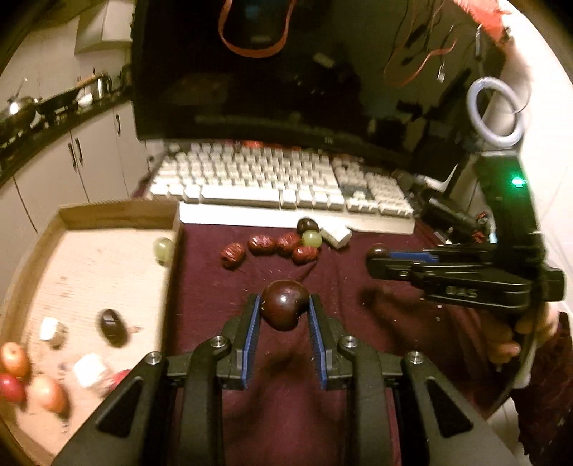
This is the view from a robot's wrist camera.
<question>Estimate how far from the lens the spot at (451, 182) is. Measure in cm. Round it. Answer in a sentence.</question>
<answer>Measured from the camera, the spot at (451, 182) is 37 cm away.</answer>
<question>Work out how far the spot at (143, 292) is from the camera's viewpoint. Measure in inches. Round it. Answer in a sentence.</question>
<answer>The distance from the camera to the spot at (143, 292) is 7 in.</answer>
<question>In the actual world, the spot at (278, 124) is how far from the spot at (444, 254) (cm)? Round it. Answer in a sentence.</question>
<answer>From the spot at (278, 124) to the spot at (444, 254) it is 32 cm.</answer>
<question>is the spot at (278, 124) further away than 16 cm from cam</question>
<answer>Yes</answer>
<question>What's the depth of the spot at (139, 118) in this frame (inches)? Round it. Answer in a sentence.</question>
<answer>The distance between the lens and the spot at (139, 118) is 11 in.</answer>
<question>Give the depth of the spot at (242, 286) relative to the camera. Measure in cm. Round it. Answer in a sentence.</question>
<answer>The spot at (242, 286) is at a depth of 21 cm.</answer>
